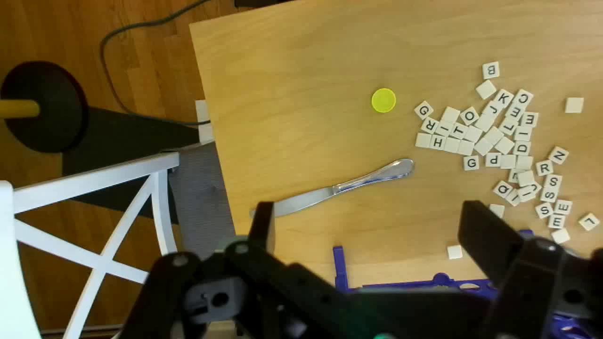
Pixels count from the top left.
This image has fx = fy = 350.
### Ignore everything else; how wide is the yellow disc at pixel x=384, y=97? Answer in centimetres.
3.2 cm

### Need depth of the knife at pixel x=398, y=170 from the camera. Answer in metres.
0.480 m

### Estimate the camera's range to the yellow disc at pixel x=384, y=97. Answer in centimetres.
46.2 cm

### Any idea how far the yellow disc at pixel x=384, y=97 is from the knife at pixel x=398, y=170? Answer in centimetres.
10.2 cm

